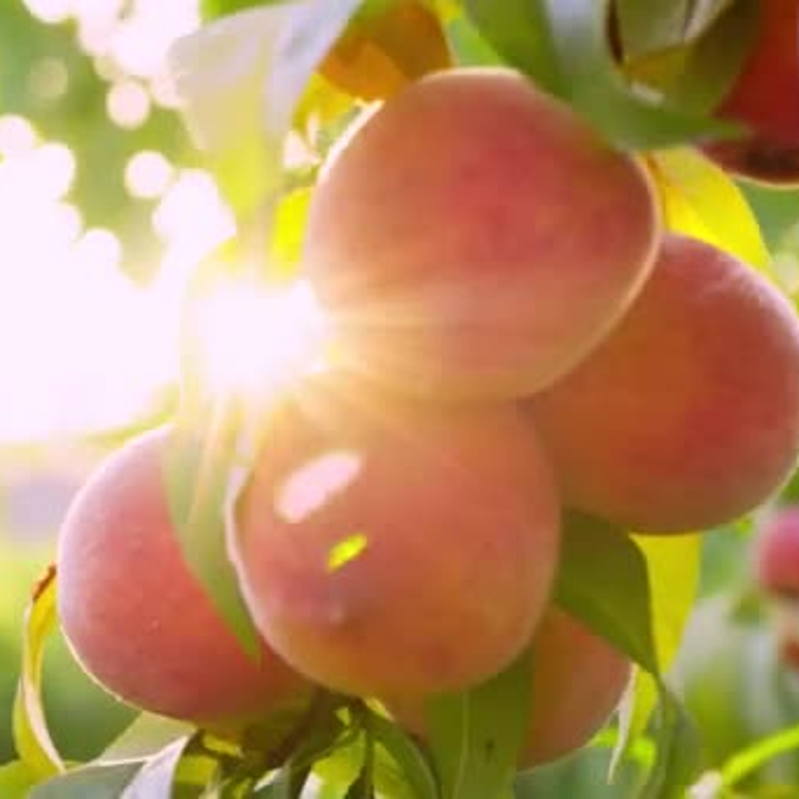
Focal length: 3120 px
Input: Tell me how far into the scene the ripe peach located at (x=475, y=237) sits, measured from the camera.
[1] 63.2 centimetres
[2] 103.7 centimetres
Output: [1]
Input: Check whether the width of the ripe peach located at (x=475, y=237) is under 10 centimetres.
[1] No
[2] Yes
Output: [2]
